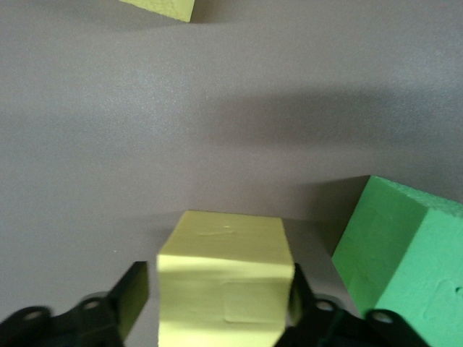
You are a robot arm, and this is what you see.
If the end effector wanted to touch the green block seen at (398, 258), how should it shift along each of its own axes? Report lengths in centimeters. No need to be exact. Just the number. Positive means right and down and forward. (+8, -3, -4)
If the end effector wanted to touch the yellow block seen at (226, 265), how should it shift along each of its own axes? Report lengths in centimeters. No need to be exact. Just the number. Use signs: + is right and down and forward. (+1, -3, -4)
